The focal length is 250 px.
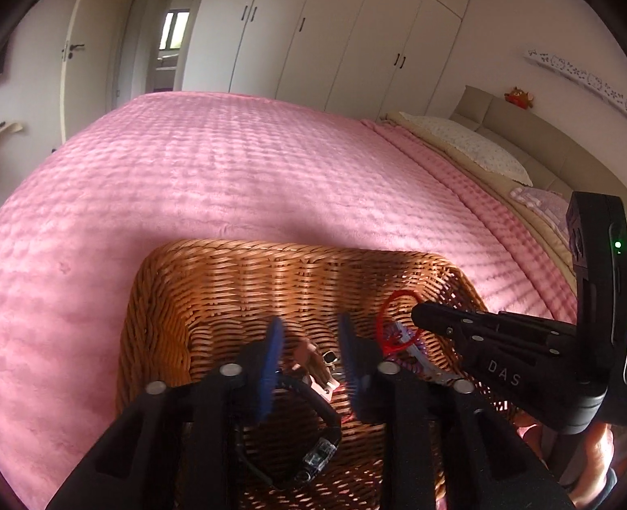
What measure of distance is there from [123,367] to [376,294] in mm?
206

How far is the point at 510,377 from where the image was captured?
0.07m

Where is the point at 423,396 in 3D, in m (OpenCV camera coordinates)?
(0.033, 0.042, 0.061)

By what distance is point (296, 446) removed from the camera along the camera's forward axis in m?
0.12

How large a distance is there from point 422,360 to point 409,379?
133 millimetres

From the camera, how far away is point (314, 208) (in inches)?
13.84

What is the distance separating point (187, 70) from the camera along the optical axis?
48.38 inches

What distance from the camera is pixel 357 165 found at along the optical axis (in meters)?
0.56

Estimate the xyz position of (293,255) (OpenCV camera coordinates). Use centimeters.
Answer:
(-1.4, 0.0, 18.3)

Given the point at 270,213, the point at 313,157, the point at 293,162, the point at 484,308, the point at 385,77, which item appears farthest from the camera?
the point at 385,77

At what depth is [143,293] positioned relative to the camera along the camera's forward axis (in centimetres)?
11.8

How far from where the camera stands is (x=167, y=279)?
14.4cm

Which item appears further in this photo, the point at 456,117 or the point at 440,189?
the point at 456,117

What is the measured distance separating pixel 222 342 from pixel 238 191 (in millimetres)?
224

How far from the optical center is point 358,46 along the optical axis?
1.41 meters

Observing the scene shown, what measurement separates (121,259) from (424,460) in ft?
0.85

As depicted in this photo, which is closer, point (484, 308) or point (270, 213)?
point (484, 308)

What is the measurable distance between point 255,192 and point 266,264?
0.627 feet

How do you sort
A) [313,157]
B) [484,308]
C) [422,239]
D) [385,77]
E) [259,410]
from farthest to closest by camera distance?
[385,77] → [313,157] → [422,239] → [484,308] → [259,410]

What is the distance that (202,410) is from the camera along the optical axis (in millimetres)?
54

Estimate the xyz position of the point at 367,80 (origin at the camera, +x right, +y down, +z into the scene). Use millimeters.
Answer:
(442, -1417, 1647)

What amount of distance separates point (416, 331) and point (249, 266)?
0.16 meters

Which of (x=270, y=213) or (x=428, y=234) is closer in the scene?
(x=270, y=213)
